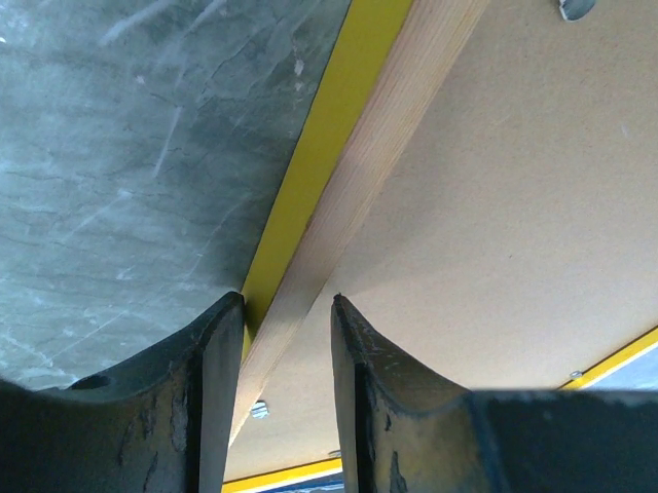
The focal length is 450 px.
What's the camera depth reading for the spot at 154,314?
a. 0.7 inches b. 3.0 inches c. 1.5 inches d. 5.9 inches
d
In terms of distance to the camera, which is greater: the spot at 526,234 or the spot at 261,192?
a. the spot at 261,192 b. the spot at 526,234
b
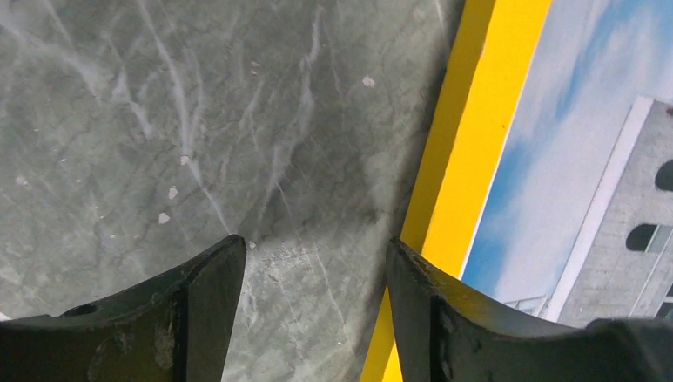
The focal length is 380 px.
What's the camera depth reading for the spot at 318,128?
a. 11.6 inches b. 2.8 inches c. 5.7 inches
c
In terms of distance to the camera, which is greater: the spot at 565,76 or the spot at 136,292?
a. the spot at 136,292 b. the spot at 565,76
b
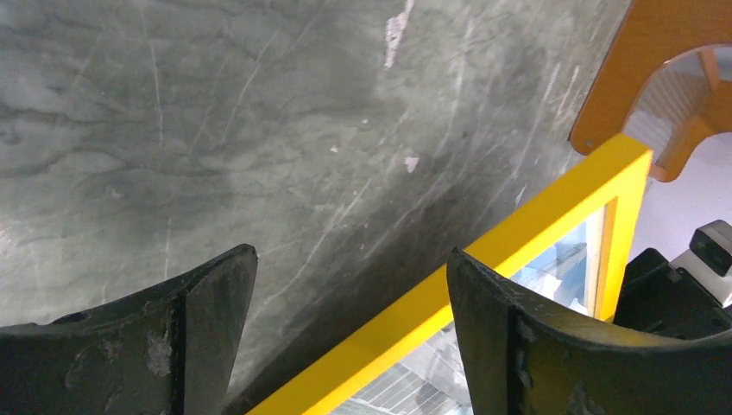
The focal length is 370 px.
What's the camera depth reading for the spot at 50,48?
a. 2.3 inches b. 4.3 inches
b
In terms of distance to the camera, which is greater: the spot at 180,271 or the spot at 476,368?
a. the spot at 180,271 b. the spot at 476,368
a
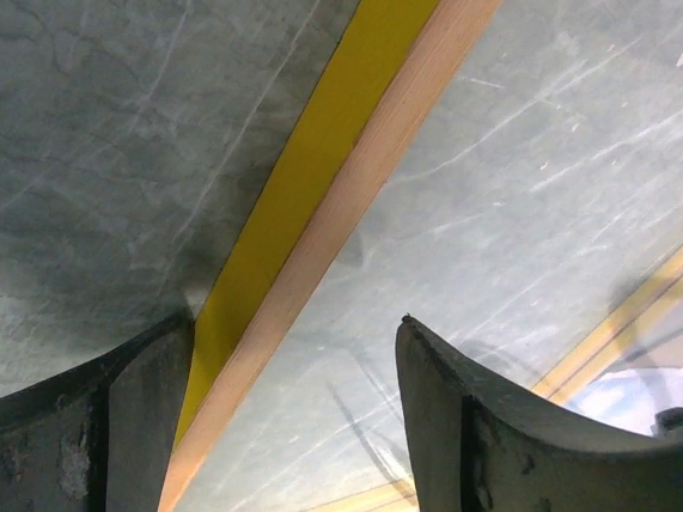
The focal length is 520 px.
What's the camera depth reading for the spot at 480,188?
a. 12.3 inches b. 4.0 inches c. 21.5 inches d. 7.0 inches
d
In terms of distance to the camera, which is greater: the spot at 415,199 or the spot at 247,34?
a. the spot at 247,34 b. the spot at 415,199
b
